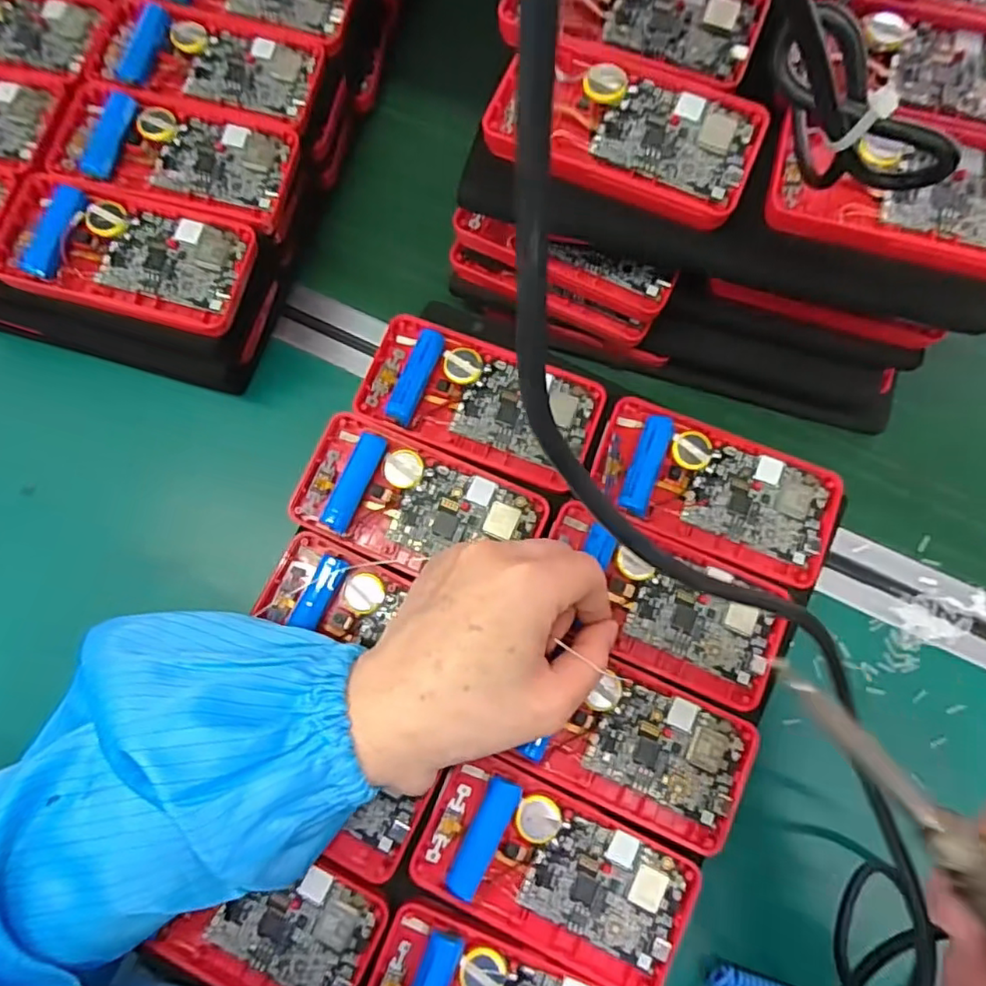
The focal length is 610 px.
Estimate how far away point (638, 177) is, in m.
0.27
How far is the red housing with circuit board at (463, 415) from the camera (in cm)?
31.2
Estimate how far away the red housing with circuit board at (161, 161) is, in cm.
32.9
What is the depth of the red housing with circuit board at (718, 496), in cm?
30.5
